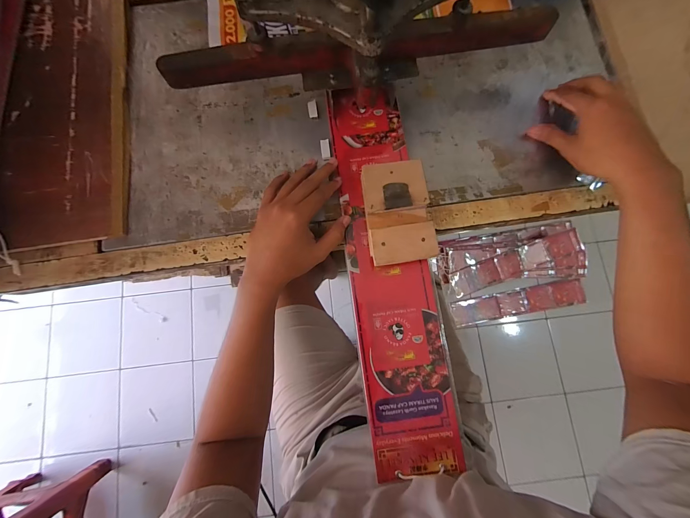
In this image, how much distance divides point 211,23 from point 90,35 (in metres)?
0.18

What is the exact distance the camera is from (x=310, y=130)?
42.0 cm

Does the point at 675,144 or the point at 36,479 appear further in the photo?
the point at 36,479

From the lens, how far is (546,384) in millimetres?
1260

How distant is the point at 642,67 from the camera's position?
427 mm

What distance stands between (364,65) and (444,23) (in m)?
0.12

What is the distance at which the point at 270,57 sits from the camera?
1.155 feet

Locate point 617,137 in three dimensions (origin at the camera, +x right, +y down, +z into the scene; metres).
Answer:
(0.307, -0.136, 0.329)

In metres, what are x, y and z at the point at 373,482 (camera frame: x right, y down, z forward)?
(0.034, 0.265, 0.347)

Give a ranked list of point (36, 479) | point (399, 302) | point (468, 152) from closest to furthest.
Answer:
point (399, 302), point (468, 152), point (36, 479)

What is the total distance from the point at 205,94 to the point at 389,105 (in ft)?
0.91

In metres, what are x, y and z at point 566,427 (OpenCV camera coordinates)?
(0.905, 0.688, 1.195)

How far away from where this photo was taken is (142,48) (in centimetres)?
45.2

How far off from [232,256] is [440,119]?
35.5cm

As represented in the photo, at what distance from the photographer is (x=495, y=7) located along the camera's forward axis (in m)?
0.51

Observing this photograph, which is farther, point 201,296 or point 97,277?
point 201,296

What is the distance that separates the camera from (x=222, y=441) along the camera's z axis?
37.9 cm

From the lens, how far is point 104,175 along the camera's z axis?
0.40 m

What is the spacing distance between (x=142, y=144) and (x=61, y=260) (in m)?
0.19

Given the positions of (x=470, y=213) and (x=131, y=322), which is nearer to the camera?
(x=470, y=213)

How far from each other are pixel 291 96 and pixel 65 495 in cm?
150.3

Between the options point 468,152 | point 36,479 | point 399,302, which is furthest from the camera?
point 36,479

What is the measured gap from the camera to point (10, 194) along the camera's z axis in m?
0.40
